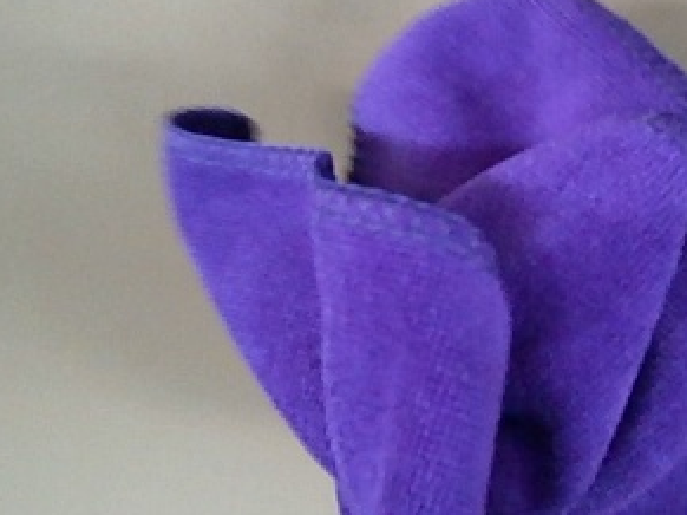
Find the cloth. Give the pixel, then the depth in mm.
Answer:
[530,334], 135 mm

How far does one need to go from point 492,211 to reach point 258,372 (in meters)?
0.045

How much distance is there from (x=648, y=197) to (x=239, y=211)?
6.1 cm

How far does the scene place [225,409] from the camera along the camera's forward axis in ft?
1.136

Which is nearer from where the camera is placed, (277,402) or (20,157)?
(277,402)

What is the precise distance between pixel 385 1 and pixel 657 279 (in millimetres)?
160

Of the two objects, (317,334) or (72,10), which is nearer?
(317,334)

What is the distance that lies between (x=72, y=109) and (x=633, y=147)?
220 mm

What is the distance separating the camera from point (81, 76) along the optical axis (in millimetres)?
299

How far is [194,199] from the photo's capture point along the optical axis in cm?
14.6

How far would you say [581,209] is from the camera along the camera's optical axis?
12.9cm

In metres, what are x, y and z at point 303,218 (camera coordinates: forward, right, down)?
(0.137, -0.005, -0.006)

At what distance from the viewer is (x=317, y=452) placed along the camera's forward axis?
0.475 feet

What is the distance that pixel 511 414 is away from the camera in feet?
0.462

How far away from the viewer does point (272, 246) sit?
0.141m

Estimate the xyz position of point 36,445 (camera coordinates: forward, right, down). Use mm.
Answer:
(373, -114, 71)

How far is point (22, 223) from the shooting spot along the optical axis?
32.8 cm

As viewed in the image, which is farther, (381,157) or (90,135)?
(90,135)
